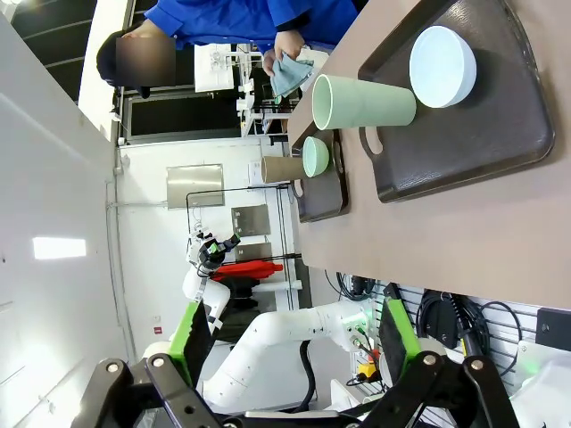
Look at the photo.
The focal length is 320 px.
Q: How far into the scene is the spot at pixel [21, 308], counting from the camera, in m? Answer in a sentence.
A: Along the camera's viewing axis, the spot at pixel [21, 308] is 1.604 meters out.
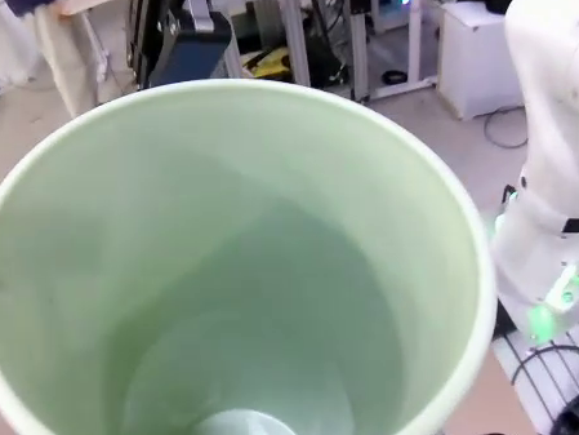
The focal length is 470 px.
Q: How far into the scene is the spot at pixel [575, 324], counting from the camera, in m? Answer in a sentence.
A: Along the camera's viewing axis, the spot at pixel [575, 324] is 0.567 meters out.
